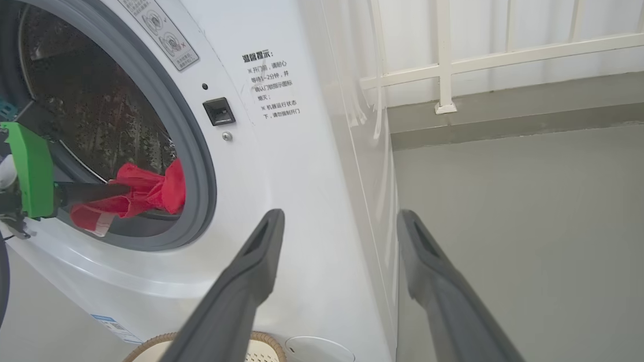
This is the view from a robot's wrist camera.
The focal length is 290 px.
- farther from camera (the white railing at (x=483, y=63) vs the spot at (x=635, y=238)): the white railing at (x=483, y=63)
- depth reading for the spot at (x=306, y=67): 17.2 cm
